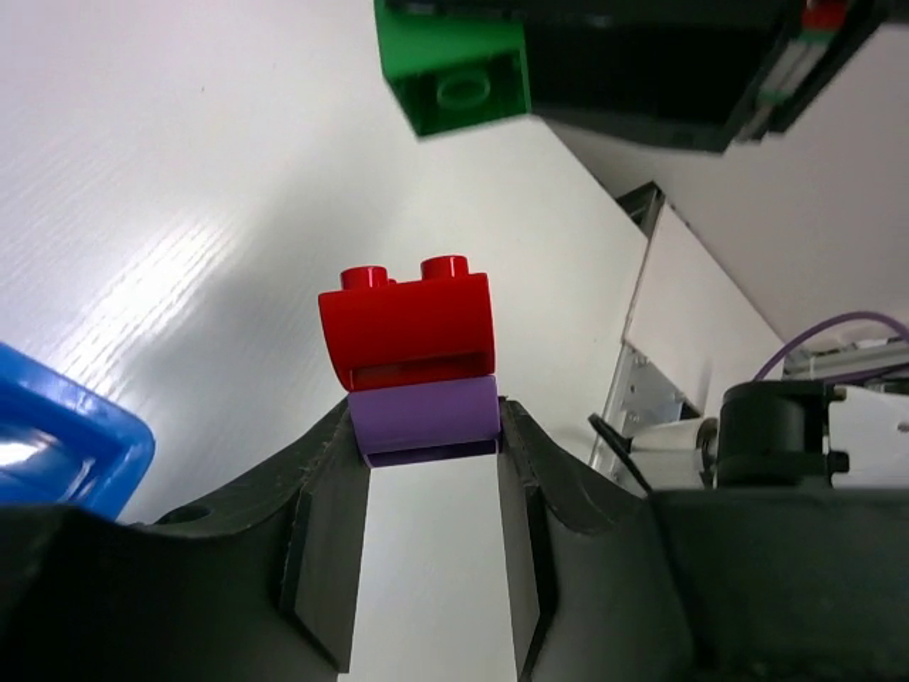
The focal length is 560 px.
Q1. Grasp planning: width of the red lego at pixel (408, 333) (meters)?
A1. I'd estimate 0.022 m.

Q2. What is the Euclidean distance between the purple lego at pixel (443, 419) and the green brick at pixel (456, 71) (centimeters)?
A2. About 7.9 cm, straight-line.

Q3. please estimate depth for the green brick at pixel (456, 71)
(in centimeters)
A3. The depth is 12.6 cm.

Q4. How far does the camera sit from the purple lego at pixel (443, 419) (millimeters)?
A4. I'd say 124 mm.

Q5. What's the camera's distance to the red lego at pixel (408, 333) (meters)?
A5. Estimated at 0.119 m.

